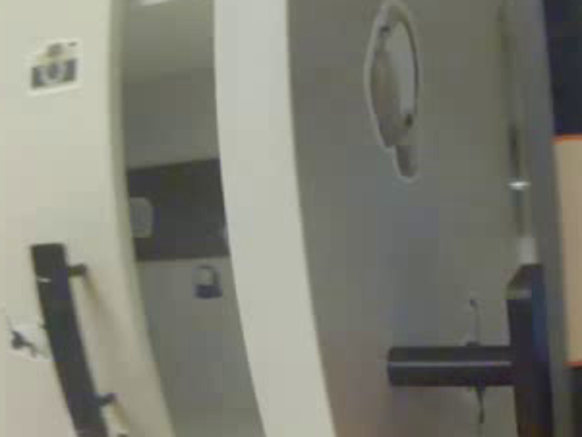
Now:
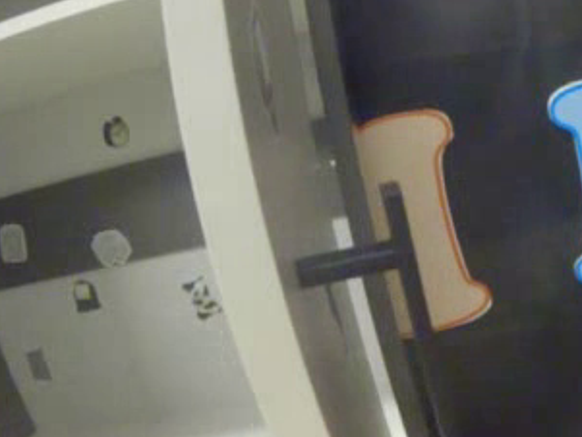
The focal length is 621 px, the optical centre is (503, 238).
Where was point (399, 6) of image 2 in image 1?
[581, 23]
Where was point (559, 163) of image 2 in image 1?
out of view
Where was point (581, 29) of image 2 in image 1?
out of view
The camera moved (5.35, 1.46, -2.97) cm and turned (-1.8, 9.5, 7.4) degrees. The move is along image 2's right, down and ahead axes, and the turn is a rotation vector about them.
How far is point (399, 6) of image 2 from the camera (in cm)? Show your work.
Match in image 1: (581, 23)
Lens distortion: too large to triangulate
Depth by eye ≈ 59.1 cm
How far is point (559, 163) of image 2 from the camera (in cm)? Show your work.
Match in image 1: out of view, so can't triangulate
Depth by eye ≈ 64.5 cm
